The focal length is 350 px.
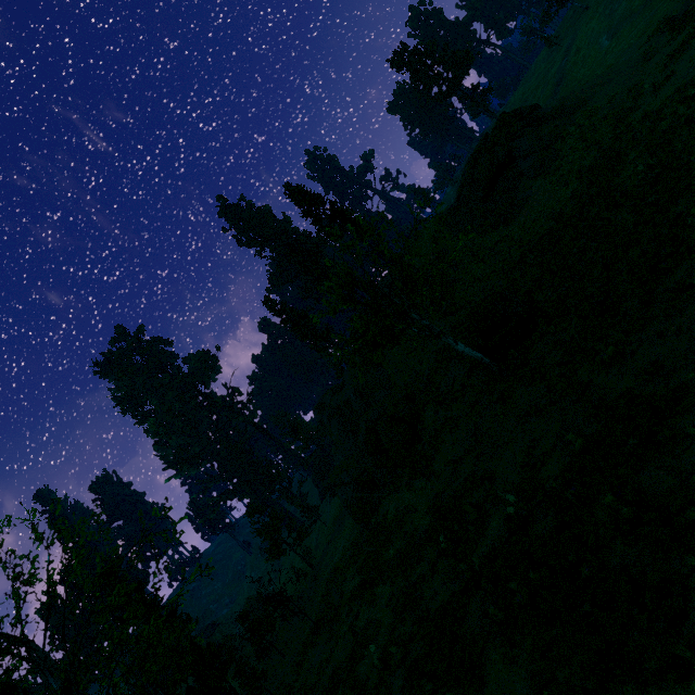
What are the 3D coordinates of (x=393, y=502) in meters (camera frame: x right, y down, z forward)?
(3.45, 11.57, 25.98)

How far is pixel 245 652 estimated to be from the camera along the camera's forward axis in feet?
204

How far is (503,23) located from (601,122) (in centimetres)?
8306

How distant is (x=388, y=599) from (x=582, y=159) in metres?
27.7

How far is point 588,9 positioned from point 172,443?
101 metres

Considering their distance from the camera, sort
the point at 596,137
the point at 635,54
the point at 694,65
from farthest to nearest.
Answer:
the point at 635,54 → the point at 596,137 → the point at 694,65

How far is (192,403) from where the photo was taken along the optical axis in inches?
3036

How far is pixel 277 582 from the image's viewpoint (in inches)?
2694

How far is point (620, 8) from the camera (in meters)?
38.0

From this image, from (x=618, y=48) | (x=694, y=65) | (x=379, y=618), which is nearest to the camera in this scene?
(x=379, y=618)

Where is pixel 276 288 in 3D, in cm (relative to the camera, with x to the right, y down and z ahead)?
(-1487, -1237, 7262)

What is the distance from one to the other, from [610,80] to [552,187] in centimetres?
1109

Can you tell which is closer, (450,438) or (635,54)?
(450,438)

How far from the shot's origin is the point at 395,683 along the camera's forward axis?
10.1m

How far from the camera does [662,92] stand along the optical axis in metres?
17.7

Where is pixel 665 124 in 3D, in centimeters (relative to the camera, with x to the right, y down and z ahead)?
(1425, -1001, 1559)

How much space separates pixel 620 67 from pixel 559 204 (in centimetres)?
1426

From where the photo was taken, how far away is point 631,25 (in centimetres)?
3441

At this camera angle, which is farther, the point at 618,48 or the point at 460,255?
the point at 618,48

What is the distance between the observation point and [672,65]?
62.2ft

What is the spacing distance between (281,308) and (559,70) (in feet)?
169

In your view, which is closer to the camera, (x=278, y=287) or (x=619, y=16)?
(x=619, y=16)

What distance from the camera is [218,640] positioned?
77562 mm
